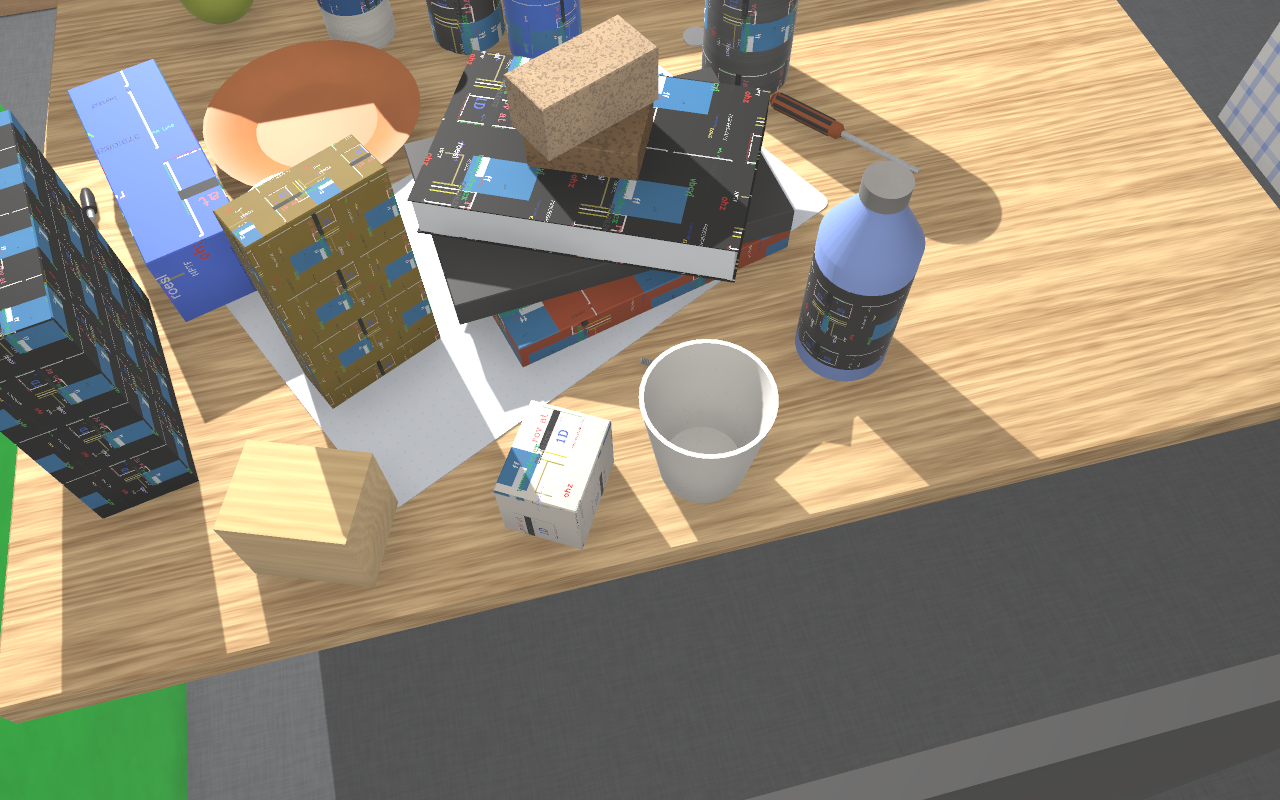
| estimated depth of the box at (79,347) | 52 centimetres. |
| farthest of the plug at (88,203) and the spot at (589,17) | The spot at (589,17). |
| the spot at (737,68) z-depth | 80 centimetres. |
| the block at (308,513) depth value | 56 centimetres. |
| d(the block at (308,513), the screwdriver at (825,124)) | 51 centimetres. |
